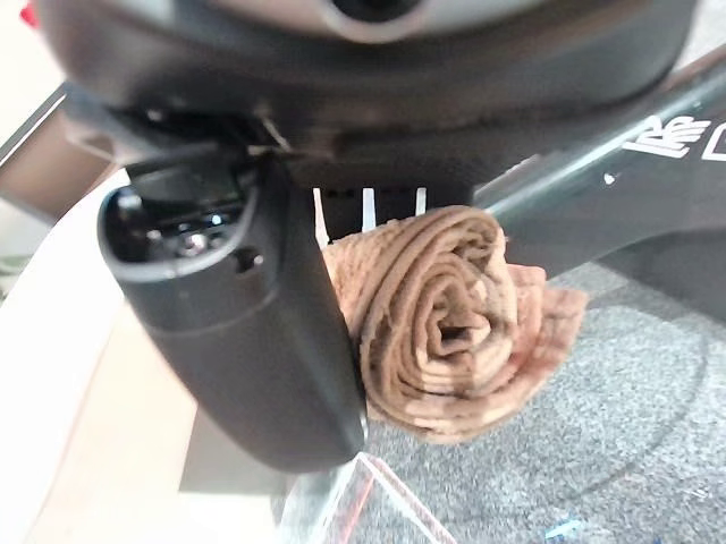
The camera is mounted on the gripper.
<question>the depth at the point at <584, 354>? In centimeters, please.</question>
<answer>44.0 centimeters</answer>
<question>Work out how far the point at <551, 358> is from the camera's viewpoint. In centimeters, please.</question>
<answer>8.7 centimeters</answer>
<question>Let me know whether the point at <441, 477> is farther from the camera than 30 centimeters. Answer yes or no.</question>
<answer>yes</answer>
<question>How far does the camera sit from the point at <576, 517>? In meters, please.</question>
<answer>0.368 meters</answer>
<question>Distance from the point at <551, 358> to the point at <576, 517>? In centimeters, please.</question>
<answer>41.3 centimeters</answer>
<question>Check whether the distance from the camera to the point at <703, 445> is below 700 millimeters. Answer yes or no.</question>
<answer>yes</answer>
